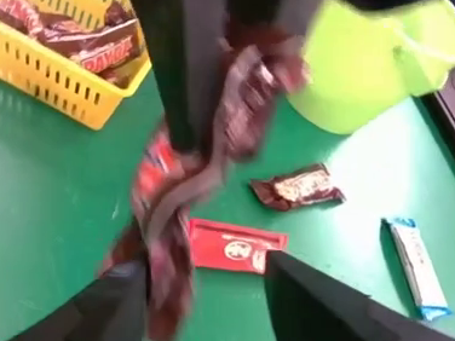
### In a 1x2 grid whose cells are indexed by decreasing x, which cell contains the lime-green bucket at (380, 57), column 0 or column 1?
column 0

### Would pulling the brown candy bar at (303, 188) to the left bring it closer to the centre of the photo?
yes

